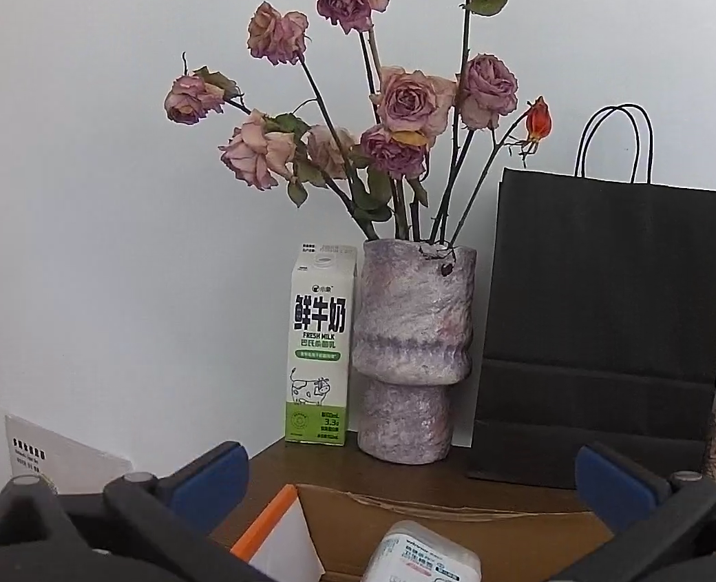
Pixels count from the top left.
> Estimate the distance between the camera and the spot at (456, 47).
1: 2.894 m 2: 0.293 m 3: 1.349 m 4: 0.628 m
4
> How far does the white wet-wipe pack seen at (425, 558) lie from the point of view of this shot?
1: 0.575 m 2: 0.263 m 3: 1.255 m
2
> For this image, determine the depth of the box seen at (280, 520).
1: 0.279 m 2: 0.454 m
1
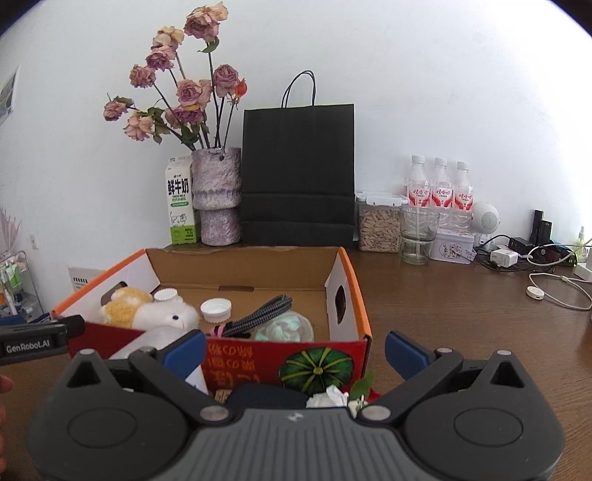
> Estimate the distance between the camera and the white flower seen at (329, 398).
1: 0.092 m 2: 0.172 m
2
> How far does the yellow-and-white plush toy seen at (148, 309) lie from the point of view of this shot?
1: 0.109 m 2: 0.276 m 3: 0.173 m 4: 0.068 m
2
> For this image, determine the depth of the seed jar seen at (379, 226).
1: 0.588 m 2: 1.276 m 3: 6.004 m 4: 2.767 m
1
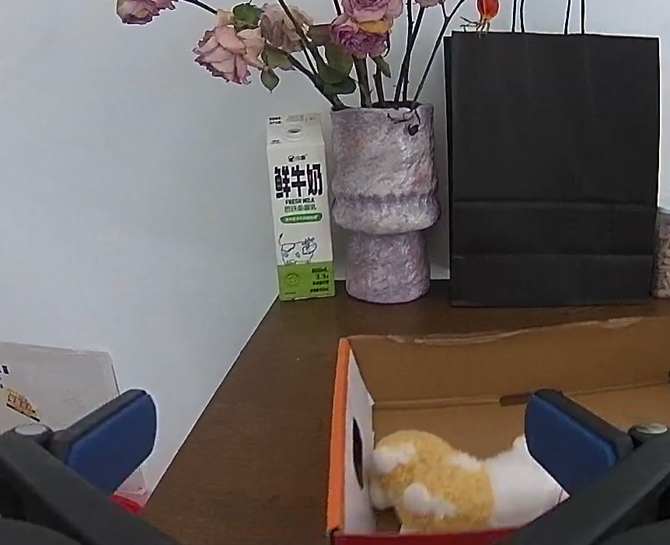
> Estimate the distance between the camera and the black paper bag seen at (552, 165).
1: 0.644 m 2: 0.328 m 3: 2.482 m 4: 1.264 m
1
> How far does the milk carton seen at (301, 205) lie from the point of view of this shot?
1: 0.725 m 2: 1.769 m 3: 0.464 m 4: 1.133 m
1
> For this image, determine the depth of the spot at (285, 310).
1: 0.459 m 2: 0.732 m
2
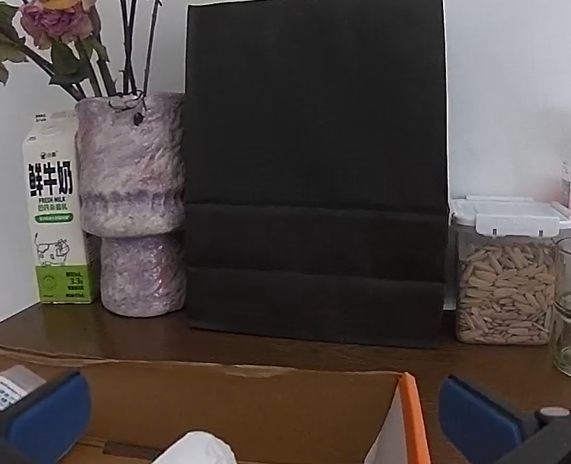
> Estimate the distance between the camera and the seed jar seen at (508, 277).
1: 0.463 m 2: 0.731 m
1
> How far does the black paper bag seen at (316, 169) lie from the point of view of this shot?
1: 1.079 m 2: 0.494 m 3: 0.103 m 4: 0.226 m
2
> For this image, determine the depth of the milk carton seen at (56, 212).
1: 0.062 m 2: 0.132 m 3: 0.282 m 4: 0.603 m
4
